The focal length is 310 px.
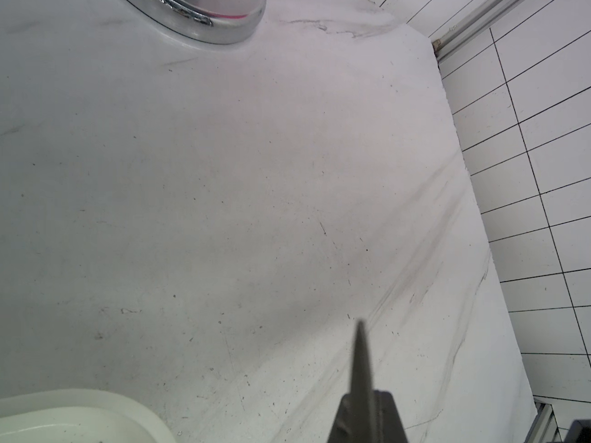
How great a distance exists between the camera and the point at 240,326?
24.6 centimetres

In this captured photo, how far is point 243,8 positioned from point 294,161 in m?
0.137

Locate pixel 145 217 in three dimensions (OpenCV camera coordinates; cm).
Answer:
(-9.8, -0.2, 23.4)

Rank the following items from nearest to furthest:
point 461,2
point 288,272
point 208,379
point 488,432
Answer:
point 208,379 → point 288,272 → point 488,432 → point 461,2

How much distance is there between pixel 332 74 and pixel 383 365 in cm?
33.1

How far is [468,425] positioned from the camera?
0.364 metres

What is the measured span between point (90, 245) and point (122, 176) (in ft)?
0.155

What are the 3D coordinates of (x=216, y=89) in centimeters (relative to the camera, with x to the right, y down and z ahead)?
(-6.5, -10.8, 29.1)

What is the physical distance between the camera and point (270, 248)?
0.909 feet

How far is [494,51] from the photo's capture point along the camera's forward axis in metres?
0.524

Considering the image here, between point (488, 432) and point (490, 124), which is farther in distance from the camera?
point (490, 124)

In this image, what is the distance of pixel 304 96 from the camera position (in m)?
0.351

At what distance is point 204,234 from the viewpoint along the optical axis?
251mm

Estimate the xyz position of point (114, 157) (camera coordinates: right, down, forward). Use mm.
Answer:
(-116, -39, 235)

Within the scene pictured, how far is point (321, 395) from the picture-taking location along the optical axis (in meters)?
0.264

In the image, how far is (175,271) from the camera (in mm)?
233

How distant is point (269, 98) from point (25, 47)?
0.548 feet

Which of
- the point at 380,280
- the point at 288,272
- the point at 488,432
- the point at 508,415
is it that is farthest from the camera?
the point at 508,415

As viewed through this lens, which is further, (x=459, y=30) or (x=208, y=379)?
(x=459, y=30)

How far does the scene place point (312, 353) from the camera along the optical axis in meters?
0.271

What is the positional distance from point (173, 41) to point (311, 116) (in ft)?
0.453

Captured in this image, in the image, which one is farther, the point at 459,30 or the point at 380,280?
the point at 459,30

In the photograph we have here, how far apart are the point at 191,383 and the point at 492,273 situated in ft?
1.743
